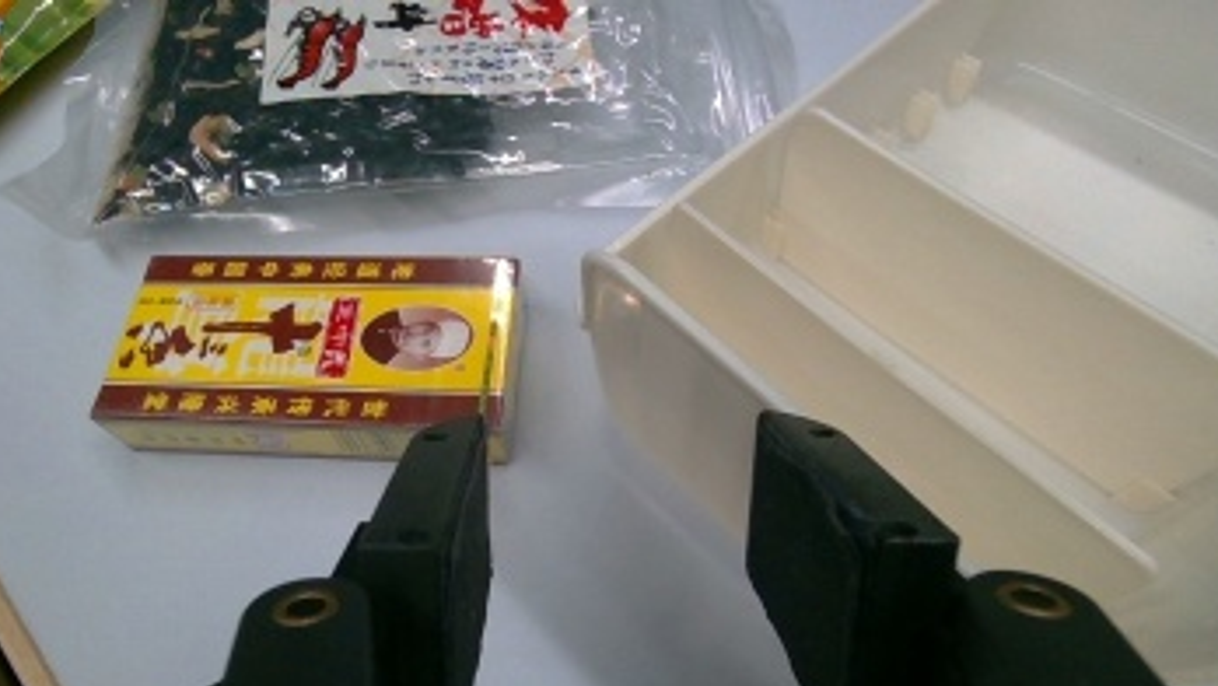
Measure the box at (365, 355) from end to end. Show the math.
True size ≈ 12.0 cm
Edge pixels: (118, 349), (517, 359)
Size in the image = √((517 - 118)² + (359 - 349)²) = 399 px
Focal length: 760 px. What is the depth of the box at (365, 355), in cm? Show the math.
Distance from the camera = focal length × true size / size in the image = 760 × 12.0 / 399 = 22.9 cm
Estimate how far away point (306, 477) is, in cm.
22.9
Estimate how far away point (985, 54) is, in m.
0.264
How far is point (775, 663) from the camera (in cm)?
19.4
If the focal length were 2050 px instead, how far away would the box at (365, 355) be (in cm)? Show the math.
Distance from the camera = focal length × true size / size in the image = 2050 × 12.0 / 399 = 61.7 cm
